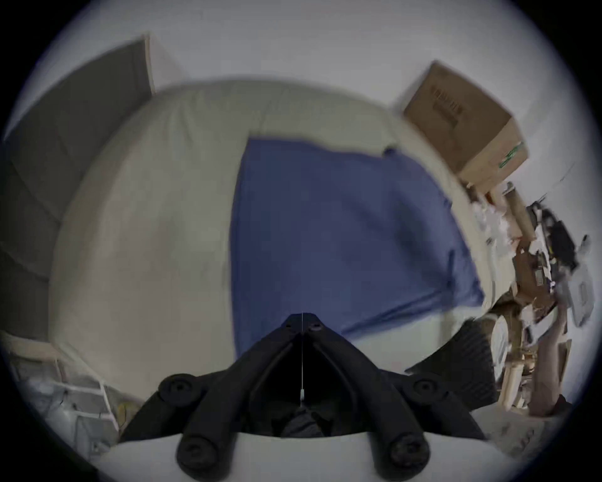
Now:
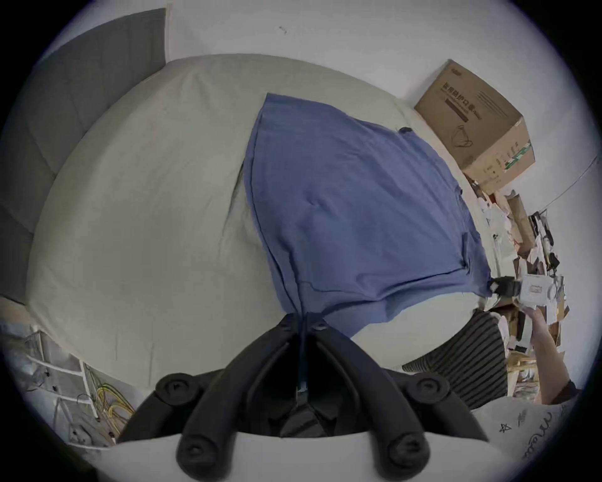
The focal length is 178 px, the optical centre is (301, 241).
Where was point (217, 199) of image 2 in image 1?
[213, 264]
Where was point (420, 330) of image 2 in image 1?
[397, 354]
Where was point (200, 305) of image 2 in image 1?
[213, 353]
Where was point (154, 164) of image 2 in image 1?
[151, 227]
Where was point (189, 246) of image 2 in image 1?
[198, 308]
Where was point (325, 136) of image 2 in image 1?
[307, 180]
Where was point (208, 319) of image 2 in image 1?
[221, 362]
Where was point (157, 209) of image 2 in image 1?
[163, 275]
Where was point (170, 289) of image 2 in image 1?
[188, 342]
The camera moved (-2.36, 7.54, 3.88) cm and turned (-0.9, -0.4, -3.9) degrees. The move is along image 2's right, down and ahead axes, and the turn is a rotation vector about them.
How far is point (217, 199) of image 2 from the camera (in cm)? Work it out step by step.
Match in image 1: (213, 264)
Lens distortion: too large to triangulate
Depth ≈ 20.8 cm
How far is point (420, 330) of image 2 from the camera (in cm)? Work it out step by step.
Match in image 1: (397, 354)
Lens distortion: too large to triangulate
Depth ≈ 21.8 cm
